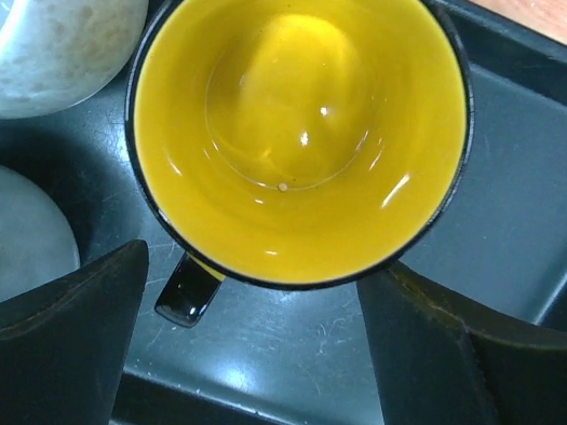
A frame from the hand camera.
What is the distance between the camera and the yellow cup at pixel (298, 115) (m)? Roughly is fine.
Answer: 0.14
Looking at this photo, what's the depth of the black tray at pixel (530, 192) (m)? Roughly is fine.
Answer: 0.20
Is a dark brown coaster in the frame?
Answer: No.
How far into the scene is the surface at (158, 144), counting from the camera (m)? Roughly is fine.
Answer: 0.11
If I'm looking through this camera, how far away is the surface at (453, 288) (m)? Roughly is fine.
Answer: 0.22
